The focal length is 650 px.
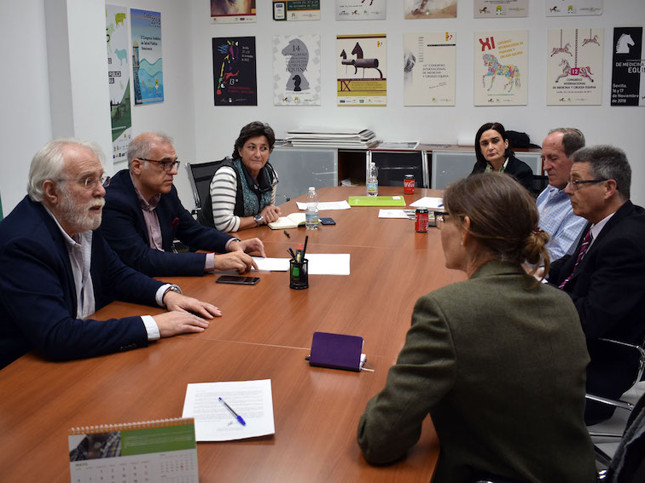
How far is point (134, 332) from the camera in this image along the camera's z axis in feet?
6.58

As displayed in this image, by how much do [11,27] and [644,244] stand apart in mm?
3738

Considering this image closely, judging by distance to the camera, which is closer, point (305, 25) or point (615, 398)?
point (615, 398)

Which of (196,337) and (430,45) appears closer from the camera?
(196,337)

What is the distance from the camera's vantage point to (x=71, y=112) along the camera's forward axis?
4269mm

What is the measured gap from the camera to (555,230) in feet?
11.2

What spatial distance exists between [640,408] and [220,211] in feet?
8.58

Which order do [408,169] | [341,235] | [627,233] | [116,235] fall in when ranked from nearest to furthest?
[627,233] < [116,235] < [341,235] < [408,169]

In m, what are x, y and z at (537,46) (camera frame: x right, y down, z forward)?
(1.87, -1.70, 5.69)

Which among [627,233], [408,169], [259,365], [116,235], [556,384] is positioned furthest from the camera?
[408,169]

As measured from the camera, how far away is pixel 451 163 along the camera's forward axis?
5.68 m

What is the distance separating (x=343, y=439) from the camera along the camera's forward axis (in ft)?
5.01

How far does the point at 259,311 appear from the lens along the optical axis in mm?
2378

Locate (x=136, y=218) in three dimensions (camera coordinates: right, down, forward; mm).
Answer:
(-844, -104, 2961)

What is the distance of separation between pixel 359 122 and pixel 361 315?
13.6 ft

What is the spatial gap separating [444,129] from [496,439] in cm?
487

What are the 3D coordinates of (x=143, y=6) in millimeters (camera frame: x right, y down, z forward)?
(-1508, -1987, 5516)

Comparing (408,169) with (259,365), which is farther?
(408,169)

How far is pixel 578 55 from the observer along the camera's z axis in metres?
5.62

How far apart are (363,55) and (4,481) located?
5325 millimetres

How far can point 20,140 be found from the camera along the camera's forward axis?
410 cm

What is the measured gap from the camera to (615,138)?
18.6ft

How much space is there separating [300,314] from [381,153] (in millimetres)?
3518
